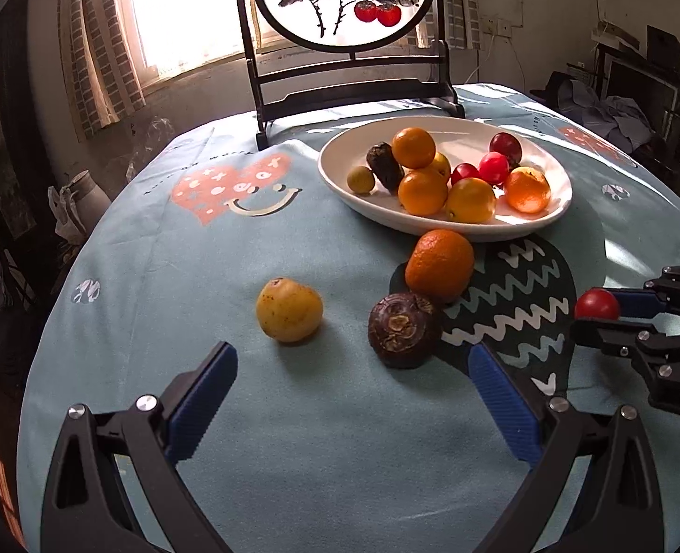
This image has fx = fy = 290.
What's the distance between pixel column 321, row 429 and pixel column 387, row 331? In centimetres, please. 6.3 centimetres
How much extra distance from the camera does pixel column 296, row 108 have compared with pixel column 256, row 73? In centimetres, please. 6.0 centimetres
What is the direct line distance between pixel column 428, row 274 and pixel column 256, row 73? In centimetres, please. 43.8 centimetres
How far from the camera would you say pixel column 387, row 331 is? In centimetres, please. 15.1 centimetres
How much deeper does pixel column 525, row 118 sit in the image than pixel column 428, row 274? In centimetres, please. 23.2 centimetres
